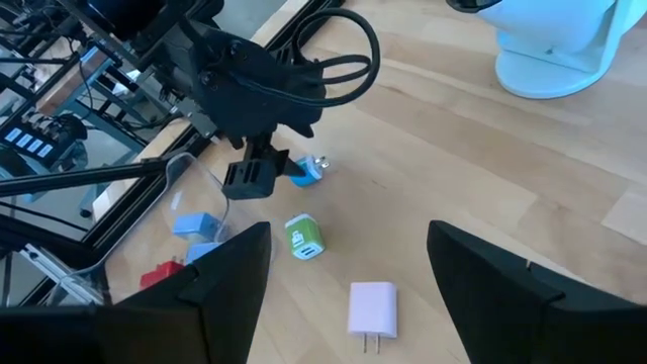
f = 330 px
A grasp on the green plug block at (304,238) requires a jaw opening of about 1.4 in.
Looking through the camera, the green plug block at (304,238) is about 14.2 in away.
